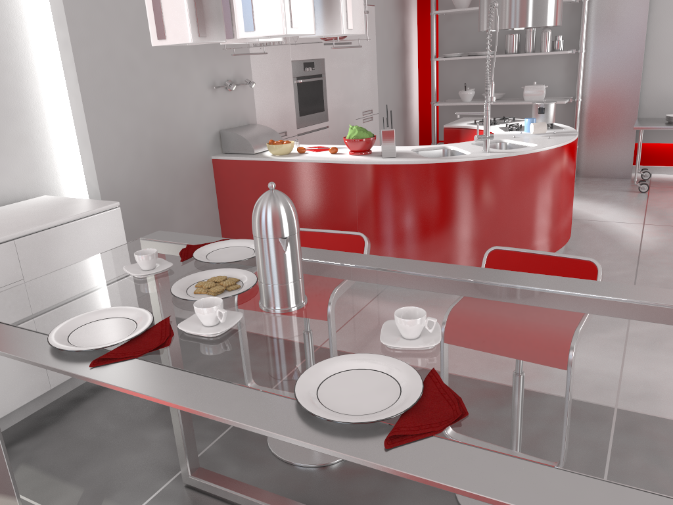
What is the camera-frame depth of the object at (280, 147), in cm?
424.0
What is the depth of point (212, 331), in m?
1.25
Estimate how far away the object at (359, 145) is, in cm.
404.1
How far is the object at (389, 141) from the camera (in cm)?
386.4
